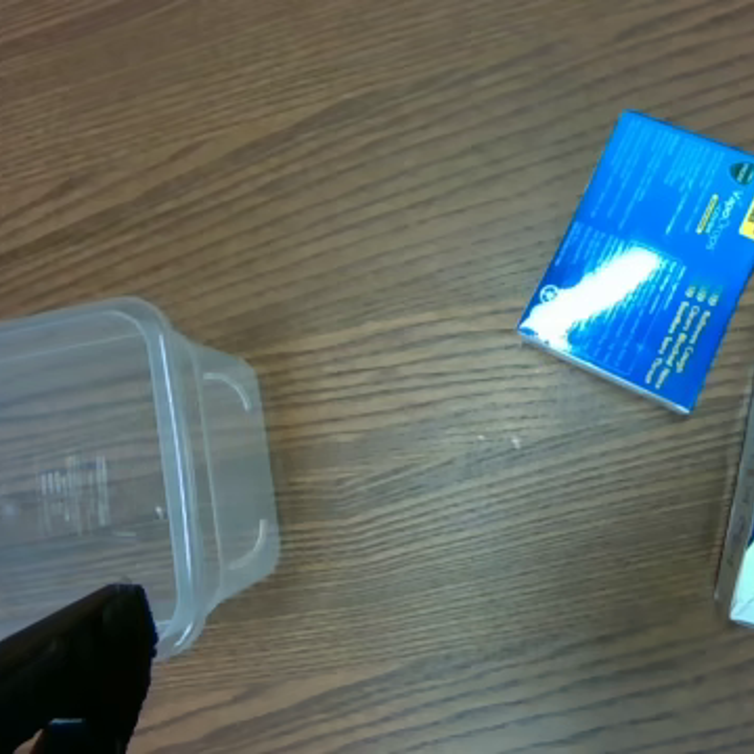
The side of the image the container at pixel (45, 440) must move toward to reach the blue box at pixel (683, 206) is the right.
Vertical direction in the photo, the container at pixel (45, 440) to the blue box at pixel (683, 206): up.
